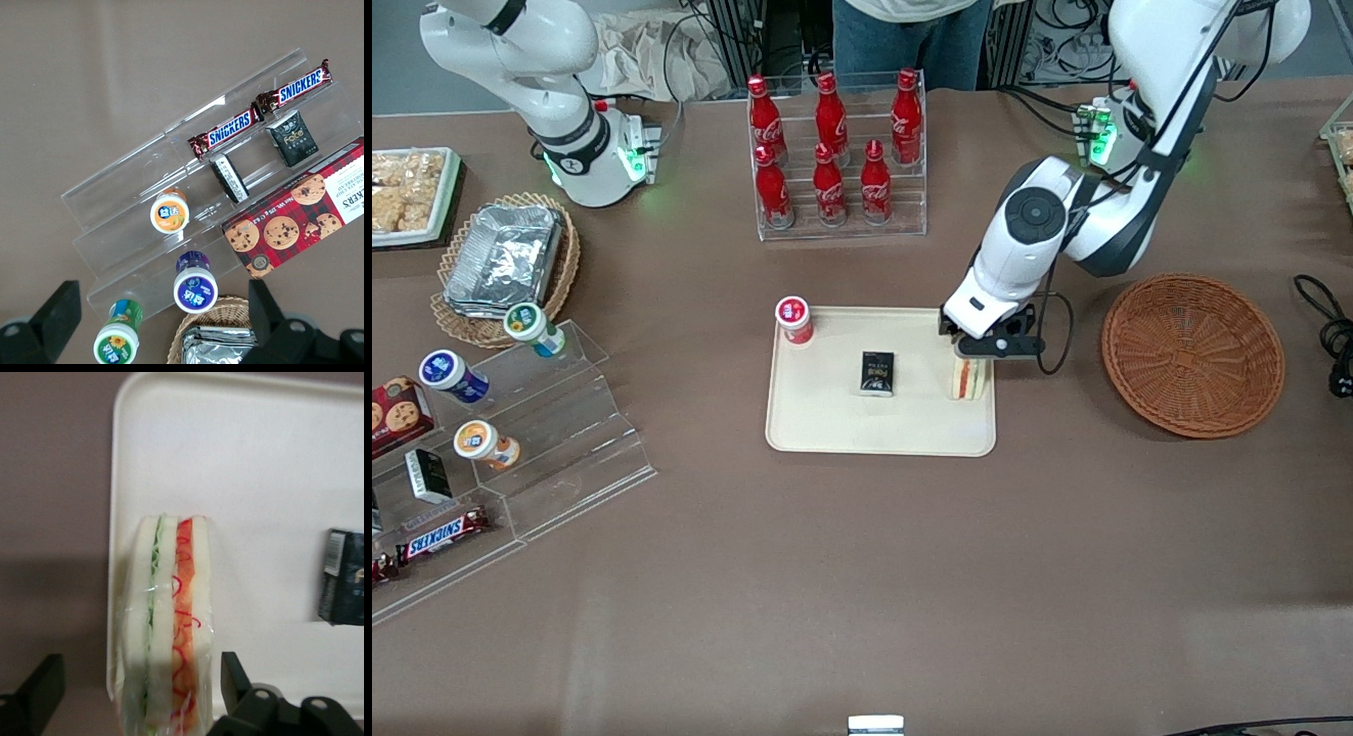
- How far does the spot at (x=214, y=666) lie from the point of view of this shot in millimeters? Just the number.
= 251
- How far does the tray at (x=260, y=484) lie from the point of view of this shot in millimeters? Just the number.
= 229
- How far does the spot at (x=102, y=397) lie from the point of view of this shot in millimeters? Just the number.
= 215
- How far does the spot at (x=151, y=630) lie from the point of view of this shot in millimeters? Just the number.
= 150
- How far does the spot at (x=264, y=487) lie from the point of view of this shot in millimeters? Just the number.
= 230
- How far does the spot at (x=274, y=549) lie from the point of view of this shot in millimeters? Just the number.
= 239
